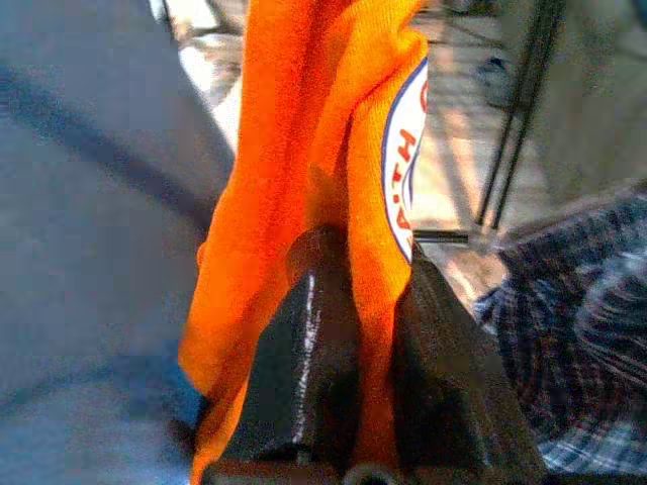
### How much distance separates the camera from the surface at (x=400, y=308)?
Approximately 65 mm.

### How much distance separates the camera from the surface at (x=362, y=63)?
Approximately 66 mm.

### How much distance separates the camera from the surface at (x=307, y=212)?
Approximately 87 mm.

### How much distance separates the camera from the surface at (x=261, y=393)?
Approximately 58 mm.

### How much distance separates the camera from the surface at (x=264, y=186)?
Approximately 94 mm.

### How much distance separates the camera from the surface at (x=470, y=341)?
Approximately 62 mm.

